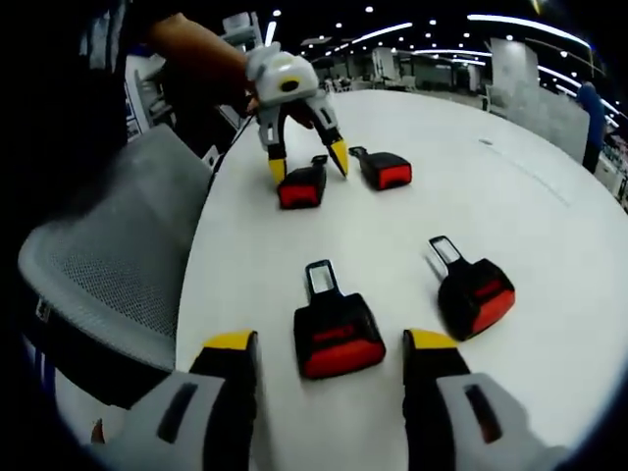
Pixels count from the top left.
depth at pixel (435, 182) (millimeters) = 236
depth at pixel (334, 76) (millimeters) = 4623
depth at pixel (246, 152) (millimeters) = 483
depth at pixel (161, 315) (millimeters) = 159
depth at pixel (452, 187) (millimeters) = 221
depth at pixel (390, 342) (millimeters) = 118
